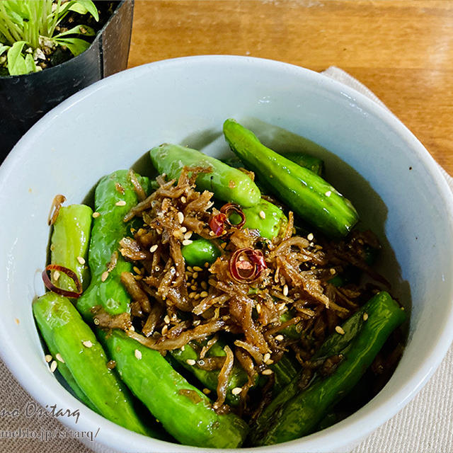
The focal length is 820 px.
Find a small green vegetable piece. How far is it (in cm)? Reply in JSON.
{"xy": [333, 386], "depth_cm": 26.6}
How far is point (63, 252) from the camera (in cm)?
29.5
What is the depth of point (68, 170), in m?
0.303
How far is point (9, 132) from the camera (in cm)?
32.7
